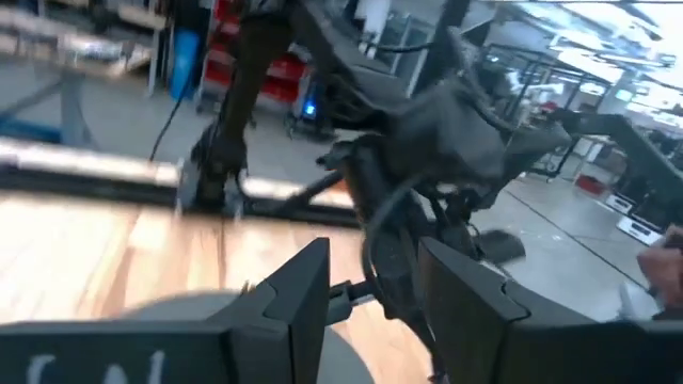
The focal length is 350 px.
**Question:** need distance the spot at pixel [74, 89] to the spot at pixel [17, 101]
(in m) Leave out the unit.
**Answer:** 1.39

**Question:** Compute the depth of the spot at pixel [136, 52] in camera coordinates. (in m) Leave out the unit.
**Answer:** 1.95

**Question:** Answer this for the image: the spot at pixel [445, 133] closer to the camera than the spot at pixel [303, 305]? Answer yes or no.
**Answer:** No

**Question:** So how far away from us is the spot at pixel [17, 101] in this picture (m)? Leave out the unit.
**Answer:** 2.62

**Question:** Distance between the spot at pixel [136, 52] and the spot at pixel [426, 106] please
(in m) Leave out the unit.
**Answer:** 2.24

**Question:** What's the straight distance from the spot at pixel [445, 133] over to the spot at pixel [303, 305] (m)? Leave out the unit.
**Answer:** 0.19

**Question:** What distance separates the spot at pixel [568, 221] from the camera (m)? Leave out the unit.
**Answer:** 4.00

**Question:** what is distance of the spot at pixel [426, 106] to the camera
(in m) Leave out the unit.
**Answer:** 0.24

